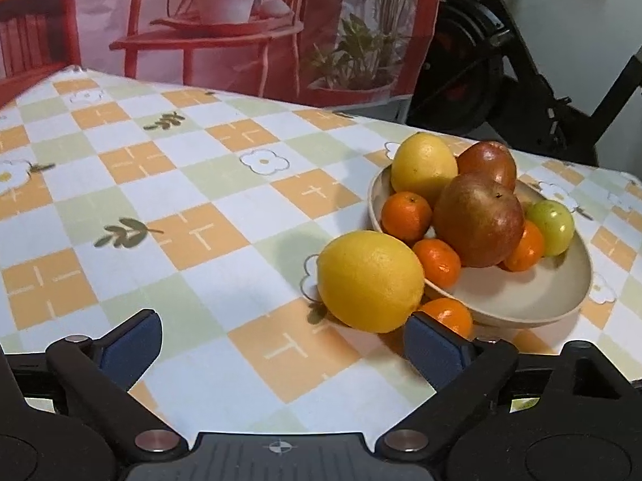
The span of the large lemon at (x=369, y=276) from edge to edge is 59mm.
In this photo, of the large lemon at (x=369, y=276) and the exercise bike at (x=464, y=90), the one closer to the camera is the large lemon.
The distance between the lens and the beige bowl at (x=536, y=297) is 273mm.
